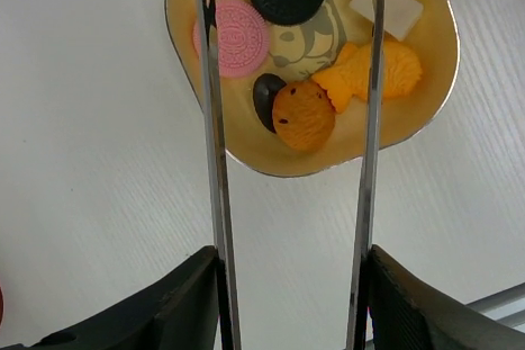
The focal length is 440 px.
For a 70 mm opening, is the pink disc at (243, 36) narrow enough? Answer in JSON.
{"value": true}
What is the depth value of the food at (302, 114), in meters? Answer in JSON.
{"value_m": 0.256}
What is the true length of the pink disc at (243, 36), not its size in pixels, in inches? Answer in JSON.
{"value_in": 1.7}
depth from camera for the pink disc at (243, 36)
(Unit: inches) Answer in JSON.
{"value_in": 10.0}
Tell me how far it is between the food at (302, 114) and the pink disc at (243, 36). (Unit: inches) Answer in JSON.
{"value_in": 2.2}
